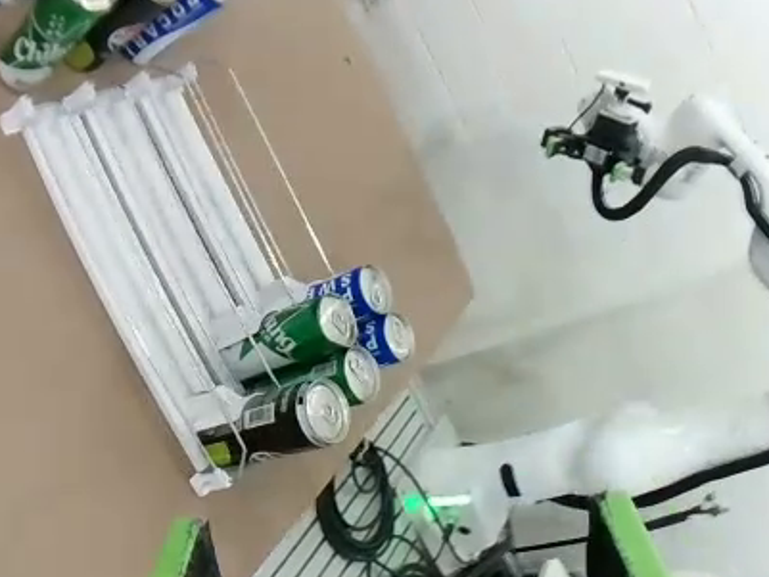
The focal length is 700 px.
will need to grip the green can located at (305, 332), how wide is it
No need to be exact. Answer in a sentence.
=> The green can located at (305, 332) is roughly 48 millimetres across.
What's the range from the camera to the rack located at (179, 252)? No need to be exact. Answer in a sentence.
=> From the viewpoint of this photo, the rack located at (179, 252) is 645 millimetres away.
